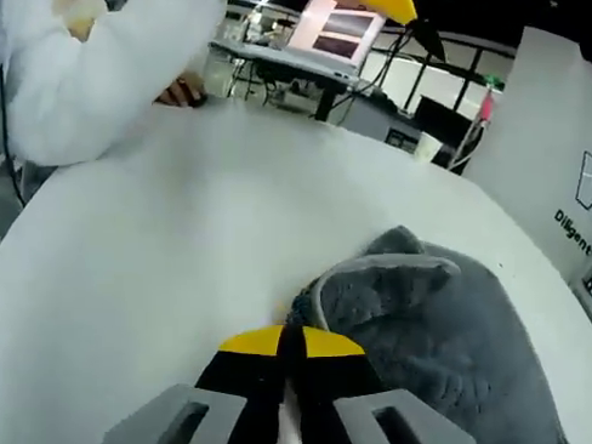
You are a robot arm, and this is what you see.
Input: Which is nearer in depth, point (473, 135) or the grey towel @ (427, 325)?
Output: grey towel @ (427, 325)
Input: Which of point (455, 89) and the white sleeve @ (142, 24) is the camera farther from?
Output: point (455, 89)
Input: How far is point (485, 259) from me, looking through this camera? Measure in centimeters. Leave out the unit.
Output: 32.1
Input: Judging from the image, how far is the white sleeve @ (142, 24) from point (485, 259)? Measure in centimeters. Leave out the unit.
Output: 49.4
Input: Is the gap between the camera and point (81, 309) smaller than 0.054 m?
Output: No.
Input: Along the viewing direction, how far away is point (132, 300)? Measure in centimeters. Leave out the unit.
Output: 11.2
